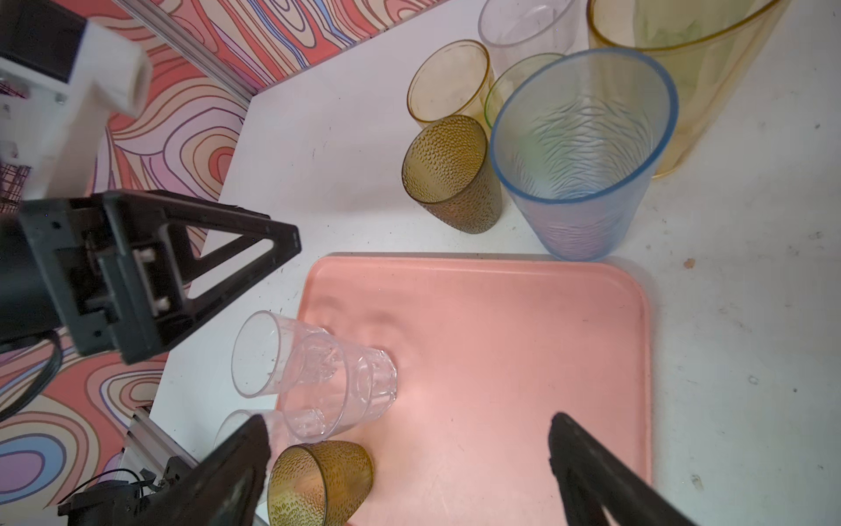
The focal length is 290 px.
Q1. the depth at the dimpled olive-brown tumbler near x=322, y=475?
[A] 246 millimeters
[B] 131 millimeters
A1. A

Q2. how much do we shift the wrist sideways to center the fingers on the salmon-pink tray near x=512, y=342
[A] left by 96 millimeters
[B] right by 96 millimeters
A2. B

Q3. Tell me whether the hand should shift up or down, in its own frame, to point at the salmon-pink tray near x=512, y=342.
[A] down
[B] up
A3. A

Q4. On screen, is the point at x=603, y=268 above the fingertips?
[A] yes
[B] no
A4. A

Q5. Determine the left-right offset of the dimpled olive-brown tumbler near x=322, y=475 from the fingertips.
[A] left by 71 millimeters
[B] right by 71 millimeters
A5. A

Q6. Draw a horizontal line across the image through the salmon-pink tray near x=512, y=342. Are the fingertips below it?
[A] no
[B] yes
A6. B

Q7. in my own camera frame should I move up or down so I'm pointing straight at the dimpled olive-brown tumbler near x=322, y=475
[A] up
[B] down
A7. B

